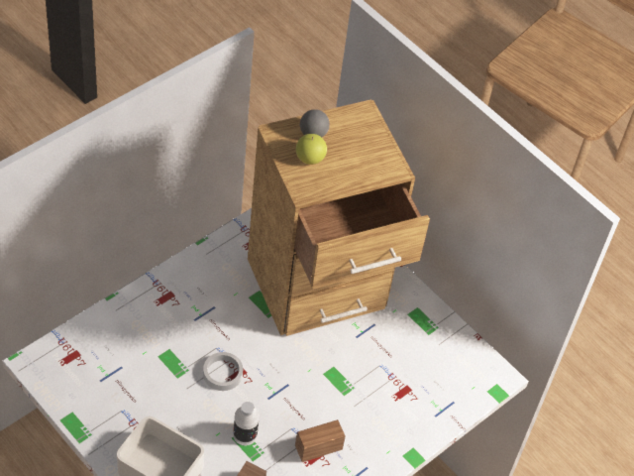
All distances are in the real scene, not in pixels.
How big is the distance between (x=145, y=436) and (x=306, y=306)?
1.596 ft

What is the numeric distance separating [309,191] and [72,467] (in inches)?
56.10

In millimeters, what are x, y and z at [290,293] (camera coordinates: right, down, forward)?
(-61, 129, 3308)

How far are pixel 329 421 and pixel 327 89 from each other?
2.049 m

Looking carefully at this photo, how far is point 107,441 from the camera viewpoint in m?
3.237

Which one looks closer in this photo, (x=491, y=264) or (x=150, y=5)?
(x=491, y=264)

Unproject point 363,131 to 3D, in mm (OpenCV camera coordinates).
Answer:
(104, -241, 3203)

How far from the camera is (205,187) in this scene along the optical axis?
4.001 meters

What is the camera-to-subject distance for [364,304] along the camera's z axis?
11.359 ft

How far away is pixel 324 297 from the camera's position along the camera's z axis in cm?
336.4

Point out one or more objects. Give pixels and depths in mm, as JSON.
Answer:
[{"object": "ball", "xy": [314, 123], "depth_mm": 3125}]

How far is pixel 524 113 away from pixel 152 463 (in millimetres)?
2374

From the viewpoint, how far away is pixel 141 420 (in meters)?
3.190

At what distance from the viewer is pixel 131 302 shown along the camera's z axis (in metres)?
3.472

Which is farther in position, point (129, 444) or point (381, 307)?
point (381, 307)

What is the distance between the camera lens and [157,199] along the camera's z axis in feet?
12.679

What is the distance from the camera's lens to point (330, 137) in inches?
125.35
